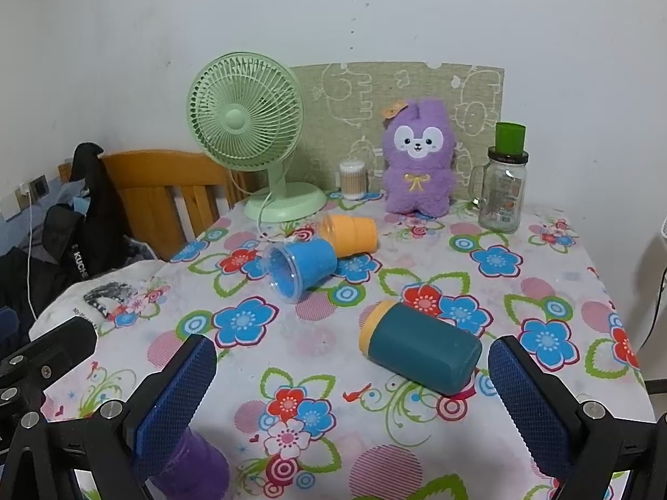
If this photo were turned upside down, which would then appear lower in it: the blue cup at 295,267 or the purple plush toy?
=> The purple plush toy.
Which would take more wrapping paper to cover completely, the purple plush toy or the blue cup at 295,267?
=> The purple plush toy.
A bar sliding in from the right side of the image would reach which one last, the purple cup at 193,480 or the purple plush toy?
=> The purple cup.
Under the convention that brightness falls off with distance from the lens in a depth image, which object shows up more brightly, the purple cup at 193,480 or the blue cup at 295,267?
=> The purple cup.
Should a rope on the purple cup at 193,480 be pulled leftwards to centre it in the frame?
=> No.
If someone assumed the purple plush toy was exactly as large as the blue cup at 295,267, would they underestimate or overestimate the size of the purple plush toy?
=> Underestimate.
